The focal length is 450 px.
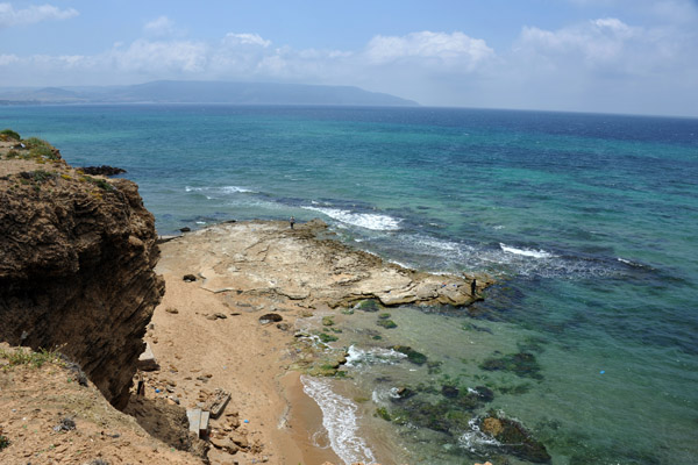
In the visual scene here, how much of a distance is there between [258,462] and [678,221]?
169ft

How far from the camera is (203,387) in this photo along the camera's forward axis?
67.1 feet

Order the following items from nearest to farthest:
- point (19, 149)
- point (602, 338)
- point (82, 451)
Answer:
1. point (82, 451)
2. point (19, 149)
3. point (602, 338)

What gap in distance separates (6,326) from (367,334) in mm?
19034

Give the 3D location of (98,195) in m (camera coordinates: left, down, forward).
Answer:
(7.16, -1.05, 12.73)

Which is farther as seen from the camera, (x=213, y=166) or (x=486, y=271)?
(x=213, y=166)

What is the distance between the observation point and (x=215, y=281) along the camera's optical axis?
32.1 m

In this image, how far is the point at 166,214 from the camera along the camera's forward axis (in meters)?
48.7

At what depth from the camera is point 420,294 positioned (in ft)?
102

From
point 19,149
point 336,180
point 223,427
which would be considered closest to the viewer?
point 19,149

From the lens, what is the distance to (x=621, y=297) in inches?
1244

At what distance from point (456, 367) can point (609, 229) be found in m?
31.4

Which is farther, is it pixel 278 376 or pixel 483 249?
pixel 483 249

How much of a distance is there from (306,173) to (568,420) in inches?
2286

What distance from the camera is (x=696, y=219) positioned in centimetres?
4959

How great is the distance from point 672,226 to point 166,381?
50.7 m

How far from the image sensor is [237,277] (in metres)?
32.8

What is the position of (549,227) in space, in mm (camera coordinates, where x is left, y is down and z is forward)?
(-20949, -546, 46531)

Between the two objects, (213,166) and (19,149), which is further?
(213,166)

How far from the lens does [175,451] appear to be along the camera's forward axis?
367 inches

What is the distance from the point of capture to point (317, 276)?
33.2 m

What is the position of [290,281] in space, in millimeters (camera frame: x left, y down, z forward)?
(4251, 3577, 32250)

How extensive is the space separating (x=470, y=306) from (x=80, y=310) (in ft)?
79.0
